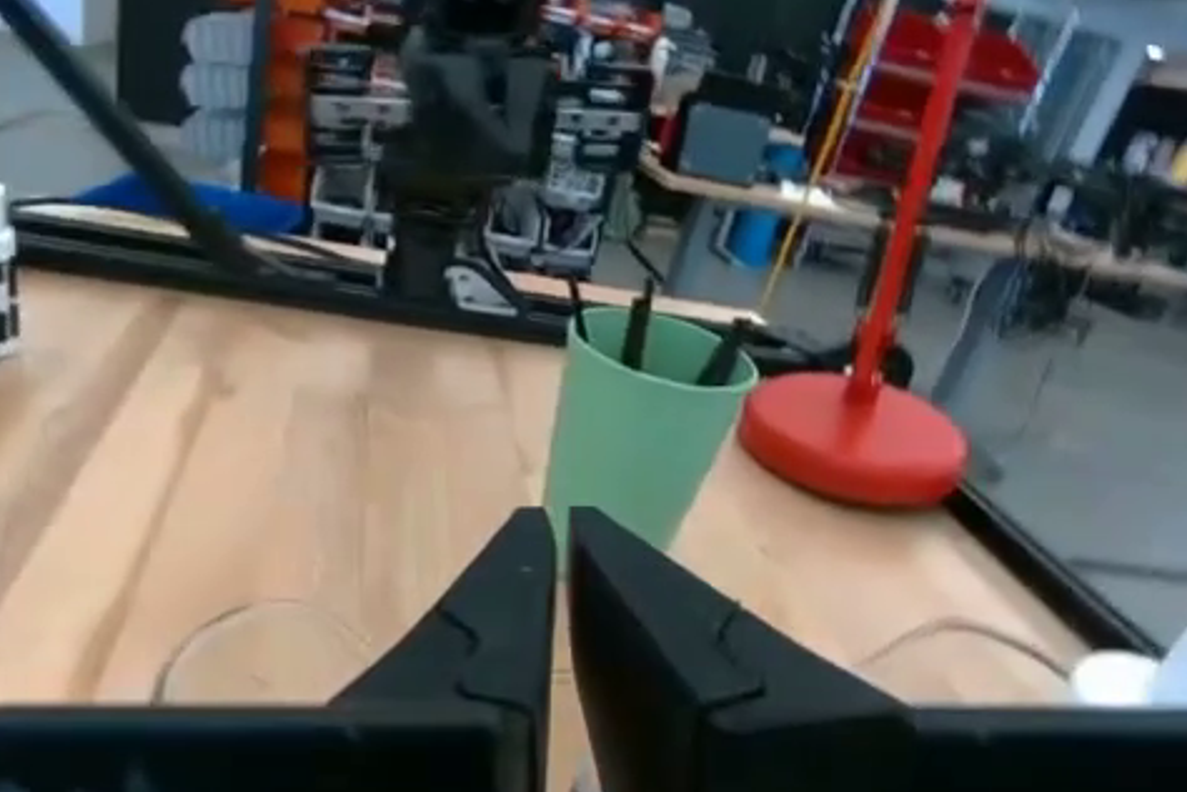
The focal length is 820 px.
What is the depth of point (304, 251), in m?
0.742
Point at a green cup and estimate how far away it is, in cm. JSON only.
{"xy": [639, 422], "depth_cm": 33.7}
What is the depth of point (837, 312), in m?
3.512
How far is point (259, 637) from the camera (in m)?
0.325
